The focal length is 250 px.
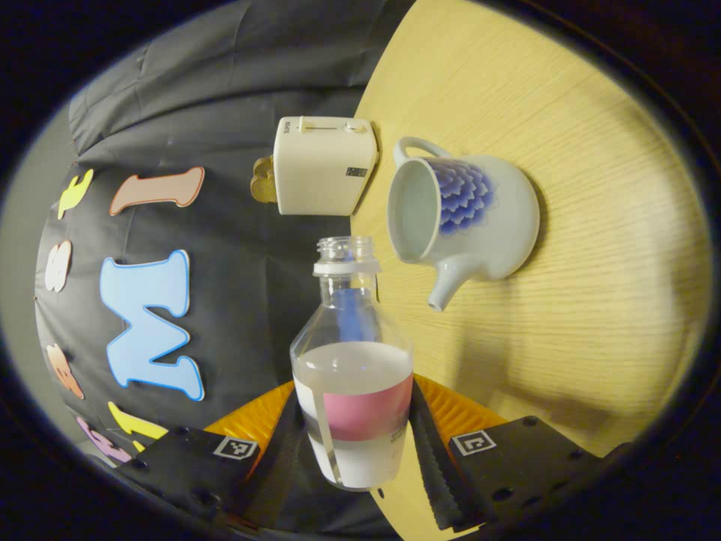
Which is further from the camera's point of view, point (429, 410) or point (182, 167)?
point (182, 167)

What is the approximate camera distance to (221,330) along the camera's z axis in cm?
44.3

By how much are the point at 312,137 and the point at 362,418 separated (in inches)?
15.85

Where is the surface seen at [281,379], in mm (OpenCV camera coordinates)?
(-173, 274, 459)

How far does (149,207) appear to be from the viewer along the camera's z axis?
0.44m

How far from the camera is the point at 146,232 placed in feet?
1.39

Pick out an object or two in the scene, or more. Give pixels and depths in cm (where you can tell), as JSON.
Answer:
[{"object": "clear water bottle", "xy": [351, 376]}, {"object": "white teapot", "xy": [468, 218]}, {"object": "white toaster", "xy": [321, 165], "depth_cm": 34.6}]

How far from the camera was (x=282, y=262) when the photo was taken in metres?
0.51

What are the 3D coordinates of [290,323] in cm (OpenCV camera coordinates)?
(-15.0, 12.9, 48.8)

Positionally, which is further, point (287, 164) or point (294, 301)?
point (294, 301)

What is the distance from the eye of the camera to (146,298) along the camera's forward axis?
398 millimetres

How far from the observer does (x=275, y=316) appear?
1.579ft

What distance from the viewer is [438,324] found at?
255mm

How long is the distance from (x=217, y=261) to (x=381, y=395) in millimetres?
507

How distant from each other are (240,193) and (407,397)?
59.3cm

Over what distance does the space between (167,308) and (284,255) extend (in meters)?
0.32

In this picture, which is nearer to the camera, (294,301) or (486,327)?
(486,327)

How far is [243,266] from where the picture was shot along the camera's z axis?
0.48m
